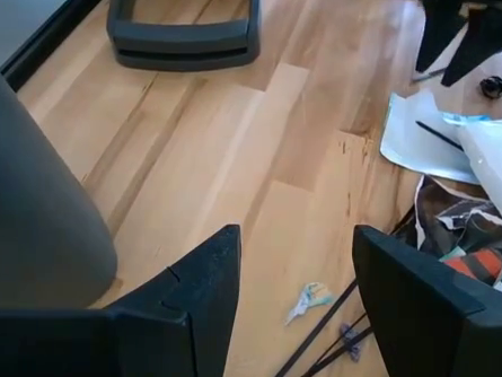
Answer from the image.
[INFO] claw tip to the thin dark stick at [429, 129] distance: 33.5 cm.
